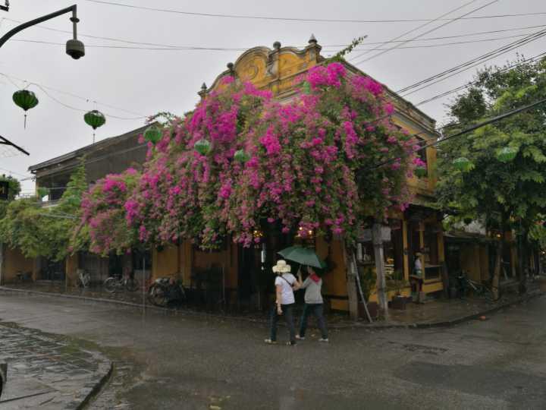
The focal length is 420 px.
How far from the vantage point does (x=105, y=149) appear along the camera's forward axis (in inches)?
1000

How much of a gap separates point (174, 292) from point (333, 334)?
7.43 metres

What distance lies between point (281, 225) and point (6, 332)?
7.94m

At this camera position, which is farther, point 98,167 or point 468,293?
point 98,167

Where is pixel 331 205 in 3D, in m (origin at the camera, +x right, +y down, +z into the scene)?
(1.33, 0.01, 9.57)

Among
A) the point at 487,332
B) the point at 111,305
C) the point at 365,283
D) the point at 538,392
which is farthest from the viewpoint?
the point at 111,305

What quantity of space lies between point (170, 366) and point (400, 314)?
8.13m

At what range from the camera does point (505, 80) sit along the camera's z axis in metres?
16.8

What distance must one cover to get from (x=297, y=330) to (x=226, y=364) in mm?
3513

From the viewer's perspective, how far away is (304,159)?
9633 mm

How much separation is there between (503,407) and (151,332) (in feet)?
26.6

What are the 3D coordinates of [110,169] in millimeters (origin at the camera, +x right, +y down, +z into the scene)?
(-9696, -2102, 25250)

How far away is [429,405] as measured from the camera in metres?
5.38

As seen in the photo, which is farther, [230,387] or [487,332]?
[487,332]

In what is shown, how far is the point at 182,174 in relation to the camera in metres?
11.7

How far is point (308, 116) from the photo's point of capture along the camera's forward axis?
979 centimetres

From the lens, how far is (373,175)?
11023 millimetres

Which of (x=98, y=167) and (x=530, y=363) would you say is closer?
(x=530, y=363)

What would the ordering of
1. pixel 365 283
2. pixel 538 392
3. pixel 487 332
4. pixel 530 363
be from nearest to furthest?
pixel 538 392
pixel 530 363
pixel 487 332
pixel 365 283

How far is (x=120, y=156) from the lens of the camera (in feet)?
82.0

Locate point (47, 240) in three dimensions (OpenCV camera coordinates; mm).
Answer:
(-12308, 1924, 23109)

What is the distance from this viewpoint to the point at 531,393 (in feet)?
19.1

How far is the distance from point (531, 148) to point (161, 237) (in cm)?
1159
